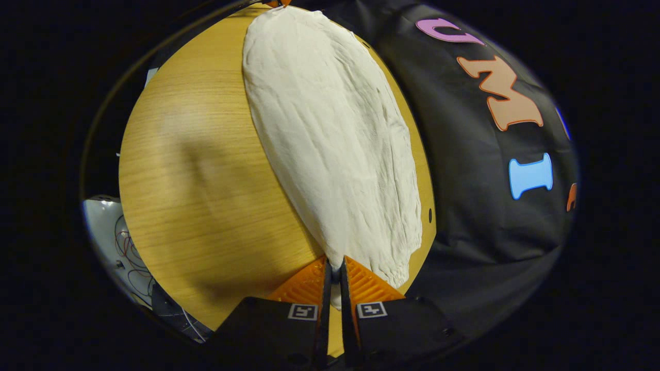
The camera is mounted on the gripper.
**Where along the depth axis is the trousers at x=335, y=138, counting from the camera? Round it.**
15 cm

**So how far is the table at x=196, y=180 from the trousers at x=335, y=138? Round it.**
13 cm

**Tell me the distance from the viewpoint to point x=233, y=149. Round it.**
9 cm

**Compute the depth of the table at x=196, y=180 in camera coordinates. Round it.**
7 cm

